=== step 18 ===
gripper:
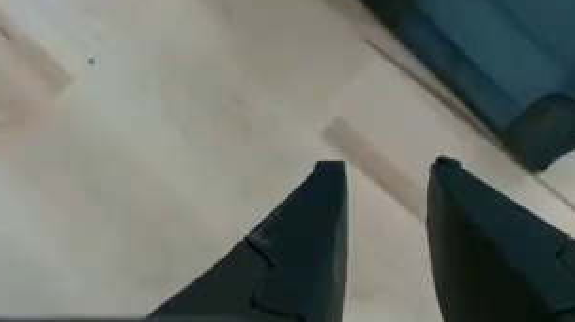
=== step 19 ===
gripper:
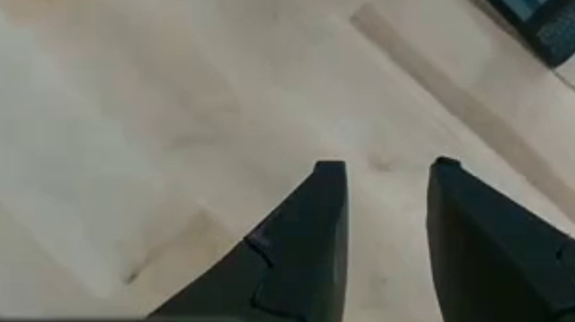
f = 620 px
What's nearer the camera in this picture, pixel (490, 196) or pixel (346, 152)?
pixel (490, 196)
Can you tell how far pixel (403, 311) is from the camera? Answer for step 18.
roughly 8.6 inches
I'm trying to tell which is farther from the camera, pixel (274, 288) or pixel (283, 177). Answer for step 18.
pixel (283, 177)
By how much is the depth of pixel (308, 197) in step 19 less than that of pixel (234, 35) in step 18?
6.0 inches
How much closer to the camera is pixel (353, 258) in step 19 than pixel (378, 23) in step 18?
1.4 inches
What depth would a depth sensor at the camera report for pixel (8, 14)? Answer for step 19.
roughly 8.8 inches
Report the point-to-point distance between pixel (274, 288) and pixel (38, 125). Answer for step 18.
roughly 7.2 inches
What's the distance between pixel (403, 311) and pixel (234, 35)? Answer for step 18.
roughly 4.7 inches
